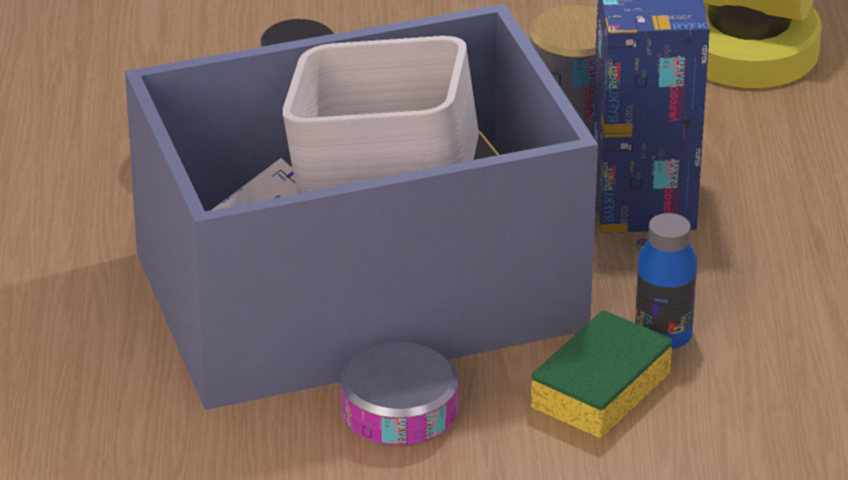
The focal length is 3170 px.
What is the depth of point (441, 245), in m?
2.294
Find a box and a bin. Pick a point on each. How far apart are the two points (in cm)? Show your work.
Box: at (649, 110), depth: about 241.9 cm
Bin: at (374, 91), depth: about 239.7 cm
Gap across the image: about 21.0 cm
Depth gap = 241.9 - 239.7 = 2.2 cm
Straight-line distance = sqrt(gap across the image^2 + depth gap^2) = sqrt(21.0^2 + 2.2^2) = 21.1 cm
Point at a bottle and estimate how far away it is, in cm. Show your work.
Pixel: (667, 280)
Edge pixels: (662, 334), (670, 214)
Size in the image = sqrt((670 - 662)^2 + (334 - 214)^2) = 120 px
Actual size: about 9.3 cm
Distance from the camera = focal length * actual size / size in the image = 3170 * 9.3 / 120 = 245.7 cm
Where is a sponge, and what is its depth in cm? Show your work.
Pixel: (601, 373)
Edge pixels: (570, 340), (633, 406)
Size in the image = sqrt((633 - 570)^2 + (406 - 340)^2) = 91 px
Actual size: about 6.8 cm
Distance from the camera = focal length * actual size / size in the image = 3170 * 6.8 / 91 = 236.9 cm
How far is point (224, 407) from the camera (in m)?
2.314
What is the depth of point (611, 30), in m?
2.375
